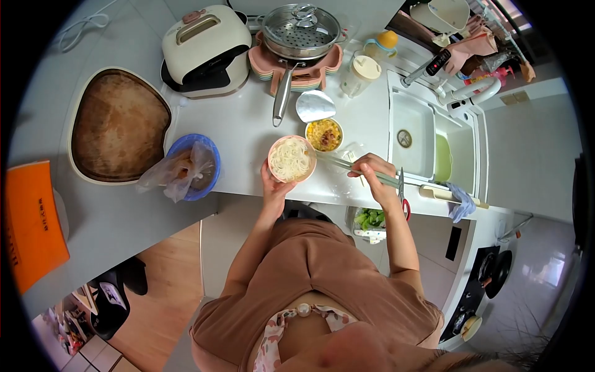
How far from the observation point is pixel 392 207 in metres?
0.347

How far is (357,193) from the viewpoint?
0.585 m

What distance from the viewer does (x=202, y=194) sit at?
46.8cm

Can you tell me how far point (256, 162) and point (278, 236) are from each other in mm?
221

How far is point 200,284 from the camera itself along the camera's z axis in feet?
4.210

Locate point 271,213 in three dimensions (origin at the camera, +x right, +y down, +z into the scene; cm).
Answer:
(-6.0, 3.3, 44.4)

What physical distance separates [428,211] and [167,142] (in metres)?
0.957

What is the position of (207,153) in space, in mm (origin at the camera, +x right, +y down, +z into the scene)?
(-246, -127, 476)

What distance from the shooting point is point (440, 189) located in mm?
599

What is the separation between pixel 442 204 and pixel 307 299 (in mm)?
671

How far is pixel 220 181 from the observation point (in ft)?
1.643

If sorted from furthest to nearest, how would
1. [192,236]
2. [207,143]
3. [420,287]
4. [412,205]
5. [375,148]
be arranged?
1. [375,148]
2. [192,236]
3. [412,205]
4. [207,143]
5. [420,287]

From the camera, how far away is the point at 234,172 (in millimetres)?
528

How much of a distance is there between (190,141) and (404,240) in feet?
1.952

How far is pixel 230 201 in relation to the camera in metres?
1.343

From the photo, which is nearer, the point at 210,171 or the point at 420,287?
the point at 420,287

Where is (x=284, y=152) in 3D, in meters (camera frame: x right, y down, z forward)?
(-0.028, -0.108, 0.431)

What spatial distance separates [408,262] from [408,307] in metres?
0.174

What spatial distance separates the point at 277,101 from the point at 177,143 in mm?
312

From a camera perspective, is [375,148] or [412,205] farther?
[375,148]

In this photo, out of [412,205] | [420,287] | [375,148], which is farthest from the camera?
[375,148]

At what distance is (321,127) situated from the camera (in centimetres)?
49.8
